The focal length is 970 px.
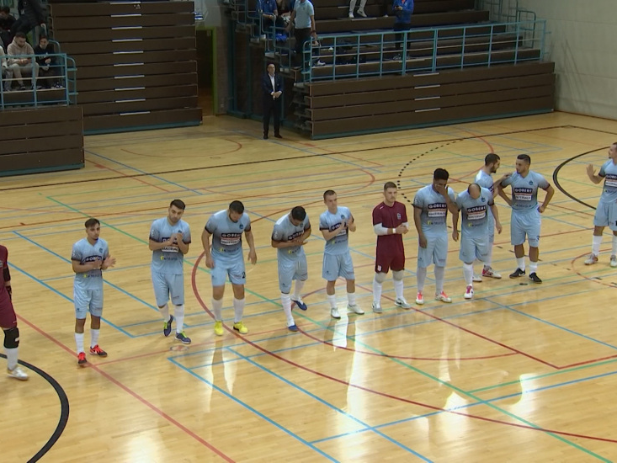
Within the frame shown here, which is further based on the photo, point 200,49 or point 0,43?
point 200,49

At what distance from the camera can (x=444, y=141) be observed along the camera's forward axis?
26872 millimetres

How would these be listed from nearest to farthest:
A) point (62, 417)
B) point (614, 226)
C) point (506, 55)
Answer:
point (62, 417), point (614, 226), point (506, 55)

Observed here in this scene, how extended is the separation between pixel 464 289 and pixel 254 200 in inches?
257

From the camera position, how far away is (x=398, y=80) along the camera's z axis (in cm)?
2841

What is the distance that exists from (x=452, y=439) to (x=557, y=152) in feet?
53.3

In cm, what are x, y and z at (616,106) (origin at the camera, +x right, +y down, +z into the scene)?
(957, -388, 3032)

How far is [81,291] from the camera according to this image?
12.0 metres

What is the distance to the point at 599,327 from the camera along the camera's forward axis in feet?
44.4

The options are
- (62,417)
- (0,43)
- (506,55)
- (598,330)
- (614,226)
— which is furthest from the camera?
(506,55)

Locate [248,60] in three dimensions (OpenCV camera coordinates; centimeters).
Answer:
(-189, -541, 3071)

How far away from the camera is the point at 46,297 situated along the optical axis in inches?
579

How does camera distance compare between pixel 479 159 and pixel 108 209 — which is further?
pixel 479 159

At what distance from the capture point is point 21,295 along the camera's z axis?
1484 centimetres

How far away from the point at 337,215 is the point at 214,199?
7.60 m

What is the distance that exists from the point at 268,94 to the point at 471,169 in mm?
6302

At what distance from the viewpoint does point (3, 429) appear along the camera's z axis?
10.6 metres

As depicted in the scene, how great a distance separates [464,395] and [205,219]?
28.8 ft

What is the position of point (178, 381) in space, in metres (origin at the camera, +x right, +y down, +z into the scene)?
(-1.57, 1.82, 11.80)

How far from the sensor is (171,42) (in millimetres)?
29127

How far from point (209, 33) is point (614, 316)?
2035 cm

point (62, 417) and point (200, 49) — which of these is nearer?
point (62, 417)

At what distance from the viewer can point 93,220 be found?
11.9 metres
